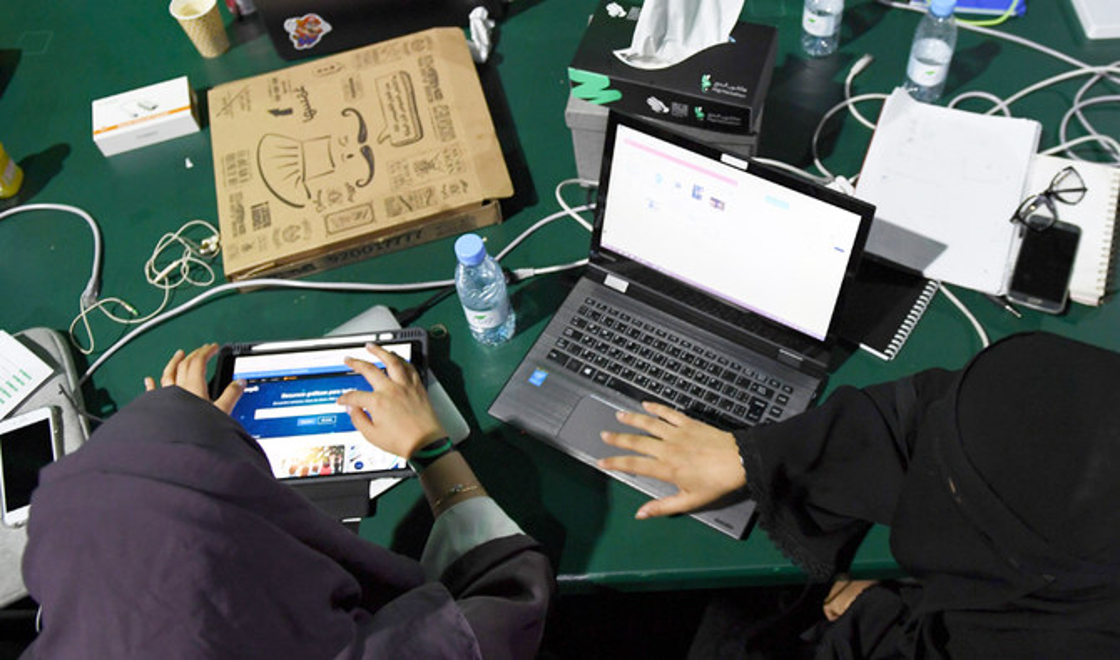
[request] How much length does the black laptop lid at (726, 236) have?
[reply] about 0.28 m
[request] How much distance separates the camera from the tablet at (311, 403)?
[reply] about 1.29 m
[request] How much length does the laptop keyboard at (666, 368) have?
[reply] about 0.26 m
